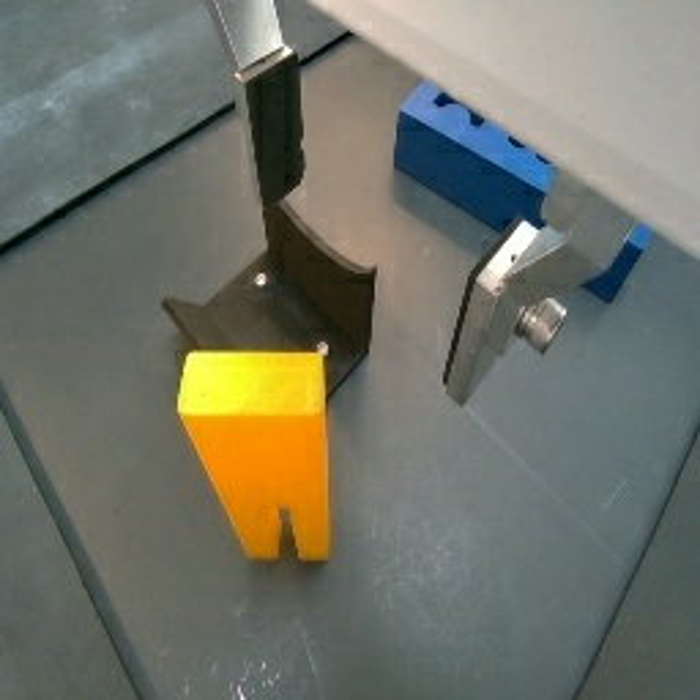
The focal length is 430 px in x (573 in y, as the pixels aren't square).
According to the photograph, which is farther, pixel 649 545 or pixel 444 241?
pixel 444 241

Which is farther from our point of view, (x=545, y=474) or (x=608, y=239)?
(x=545, y=474)

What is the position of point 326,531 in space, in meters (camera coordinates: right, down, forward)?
(-0.009, 0.077, 0.240)

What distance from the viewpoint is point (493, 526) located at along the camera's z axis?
0.285m

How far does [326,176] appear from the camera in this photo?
43.7 centimetres

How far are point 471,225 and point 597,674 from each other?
0.284 m

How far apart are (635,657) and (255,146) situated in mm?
277

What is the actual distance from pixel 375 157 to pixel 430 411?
23.0cm

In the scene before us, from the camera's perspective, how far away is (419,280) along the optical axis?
14.88 inches

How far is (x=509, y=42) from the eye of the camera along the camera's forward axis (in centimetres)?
6.7

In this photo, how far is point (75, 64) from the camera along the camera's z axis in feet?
1.345

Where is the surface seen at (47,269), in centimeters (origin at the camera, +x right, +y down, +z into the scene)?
(-26.4, -5.4, 37.9)

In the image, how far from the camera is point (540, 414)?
322 mm

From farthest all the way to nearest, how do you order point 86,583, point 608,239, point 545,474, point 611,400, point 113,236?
point 113,236 → point 611,400 → point 545,474 → point 86,583 → point 608,239

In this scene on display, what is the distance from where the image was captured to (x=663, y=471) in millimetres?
302

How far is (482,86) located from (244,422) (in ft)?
0.386

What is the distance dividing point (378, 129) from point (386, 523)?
328mm

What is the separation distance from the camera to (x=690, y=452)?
0.986 feet

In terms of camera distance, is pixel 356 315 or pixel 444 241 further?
pixel 444 241

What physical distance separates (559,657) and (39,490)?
0.347 metres

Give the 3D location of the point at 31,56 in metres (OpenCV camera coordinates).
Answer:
(-0.289, -0.205, 0.394)

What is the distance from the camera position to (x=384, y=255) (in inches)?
15.36

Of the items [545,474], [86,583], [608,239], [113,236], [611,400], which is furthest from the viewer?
[113,236]
